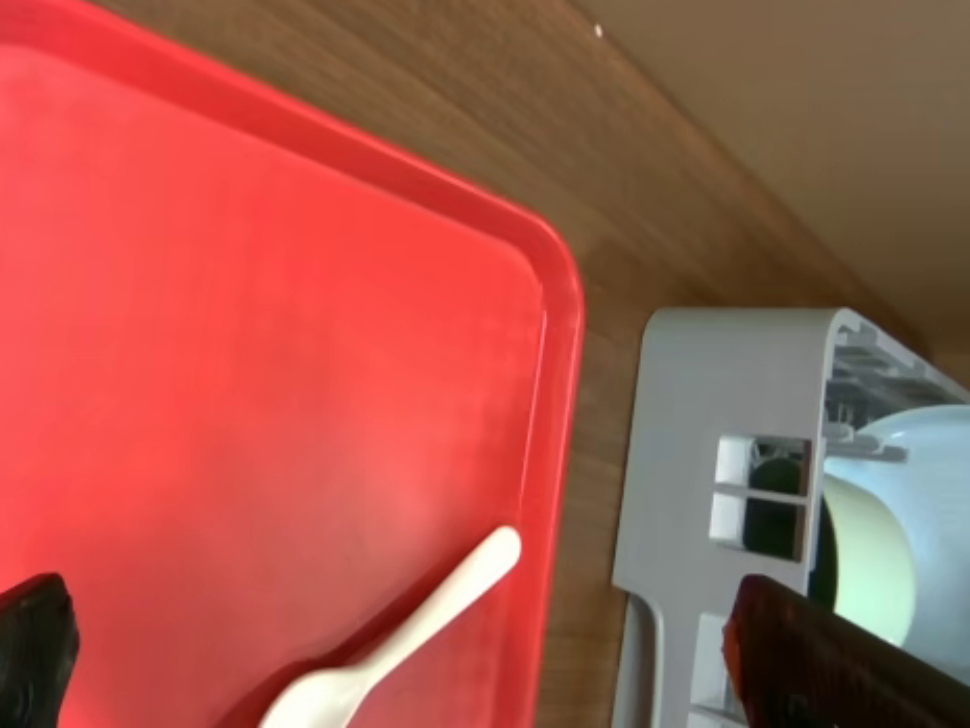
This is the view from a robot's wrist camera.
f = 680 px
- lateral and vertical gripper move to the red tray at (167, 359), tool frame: 8.1 cm left, then 2.5 cm down
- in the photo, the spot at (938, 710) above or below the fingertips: below
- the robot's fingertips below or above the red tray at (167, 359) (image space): below
